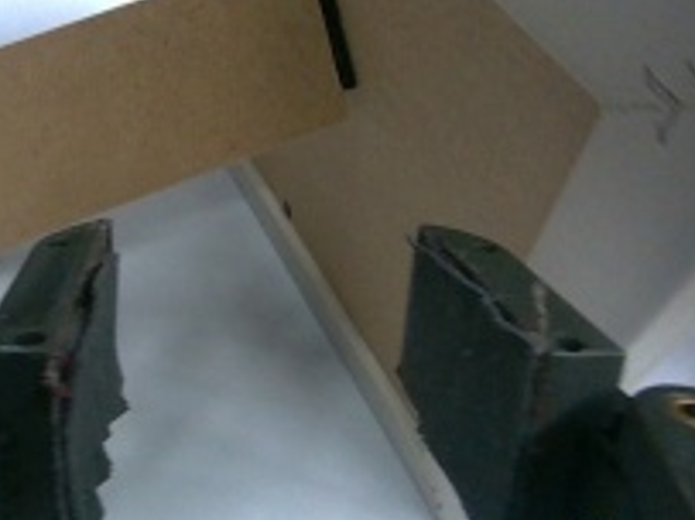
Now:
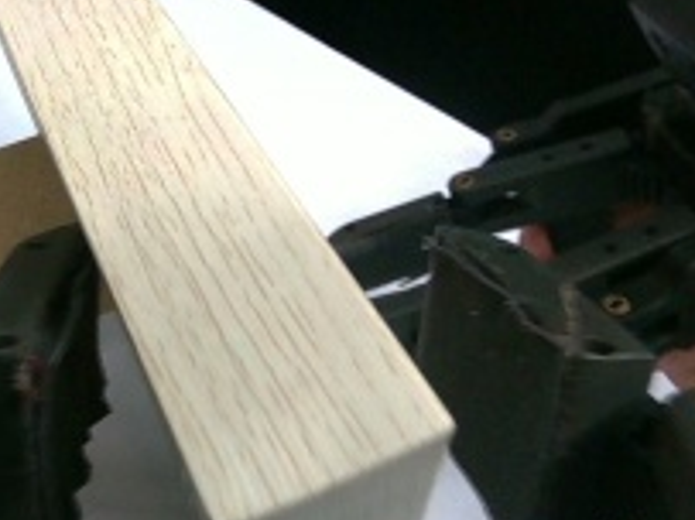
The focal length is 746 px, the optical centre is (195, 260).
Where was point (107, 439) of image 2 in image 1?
[243, 283]
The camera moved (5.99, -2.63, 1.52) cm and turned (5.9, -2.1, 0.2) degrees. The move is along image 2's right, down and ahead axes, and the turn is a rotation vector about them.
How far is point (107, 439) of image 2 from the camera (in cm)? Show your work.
Match in image 1: (243, 283)
Lens distortion: small
Corrected for the turn = (243, 283) rotated by (-5.9, 2.1, -0.2) degrees = (271, 360)
Shift in x = 271 - 107 = 164 px
Pixels from centre = 271 - 195 = 76 px
Depth = (focal length · move right - pixels from centre · move ahead) / shift = (746 · 5.99 - 76 · 1.52) / 164 = (4468.54 - 115.52) / 164 = 4353.02 / 164 = 26.5 cm
